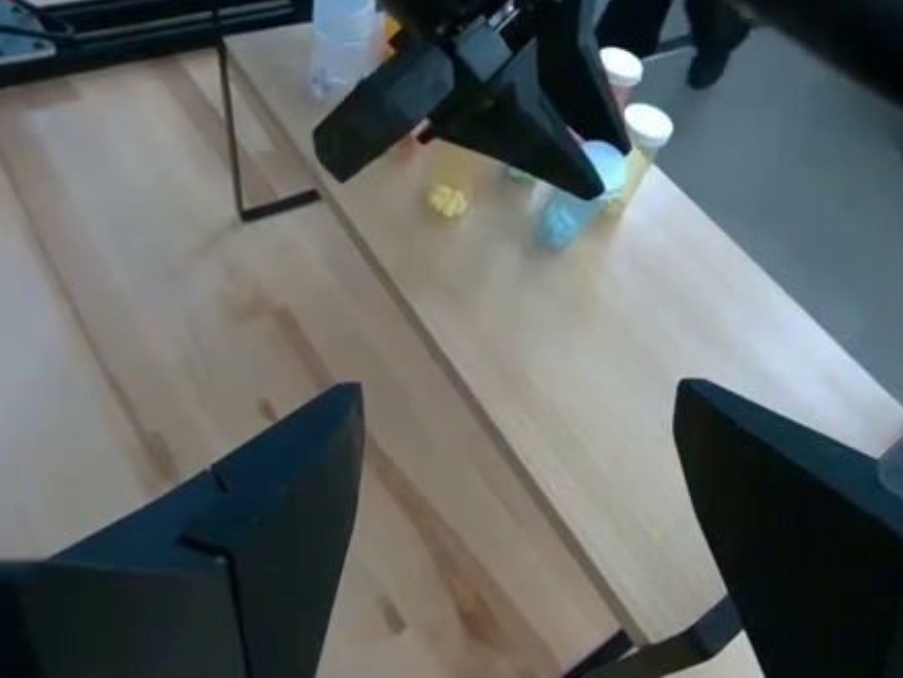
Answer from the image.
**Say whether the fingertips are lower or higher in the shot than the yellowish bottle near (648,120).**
lower

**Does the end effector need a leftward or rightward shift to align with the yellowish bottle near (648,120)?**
right

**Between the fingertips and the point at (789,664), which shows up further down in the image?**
the point at (789,664)

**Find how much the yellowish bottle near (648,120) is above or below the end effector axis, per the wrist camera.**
up 2.2 cm

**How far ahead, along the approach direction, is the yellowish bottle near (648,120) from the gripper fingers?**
25.2 cm

